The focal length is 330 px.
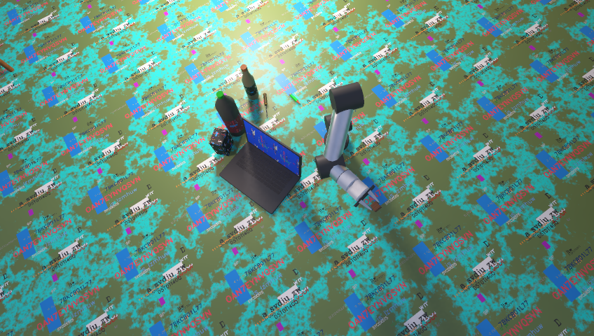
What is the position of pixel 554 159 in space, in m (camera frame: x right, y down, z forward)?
(1.164, -0.040, 1.508)

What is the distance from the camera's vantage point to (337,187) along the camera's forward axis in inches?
60.35

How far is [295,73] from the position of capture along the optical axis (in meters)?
1.777

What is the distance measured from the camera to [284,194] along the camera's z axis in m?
1.525

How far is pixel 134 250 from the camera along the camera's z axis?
1494 mm

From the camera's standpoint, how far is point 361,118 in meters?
1.652

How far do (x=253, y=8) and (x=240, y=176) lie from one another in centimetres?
105.3

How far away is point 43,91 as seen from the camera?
73.05 inches

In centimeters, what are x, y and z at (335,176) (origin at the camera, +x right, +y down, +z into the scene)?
(14.0, 3.2, 122.4)

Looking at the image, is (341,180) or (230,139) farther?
(230,139)

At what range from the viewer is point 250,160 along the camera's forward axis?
5.248 ft

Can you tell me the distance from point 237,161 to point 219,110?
0.271 meters

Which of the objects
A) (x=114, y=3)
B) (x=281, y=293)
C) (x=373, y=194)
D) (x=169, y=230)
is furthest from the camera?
(x=114, y=3)

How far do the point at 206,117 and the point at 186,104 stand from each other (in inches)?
5.58

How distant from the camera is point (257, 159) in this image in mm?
1598

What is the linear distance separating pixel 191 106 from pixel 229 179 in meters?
0.477

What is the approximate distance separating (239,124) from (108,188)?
70.8cm

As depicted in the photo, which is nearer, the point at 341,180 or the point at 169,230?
the point at 341,180

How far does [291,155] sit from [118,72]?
1.174 meters

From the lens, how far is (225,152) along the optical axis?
1583 mm

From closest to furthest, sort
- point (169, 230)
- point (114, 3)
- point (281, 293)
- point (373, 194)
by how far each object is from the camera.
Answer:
point (373, 194), point (281, 293), point (169, 230), point (114, 3)

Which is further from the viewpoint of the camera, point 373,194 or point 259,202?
point 259,202

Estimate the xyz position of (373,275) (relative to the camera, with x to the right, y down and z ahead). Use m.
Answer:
(0.318, 0.446, 1.384)
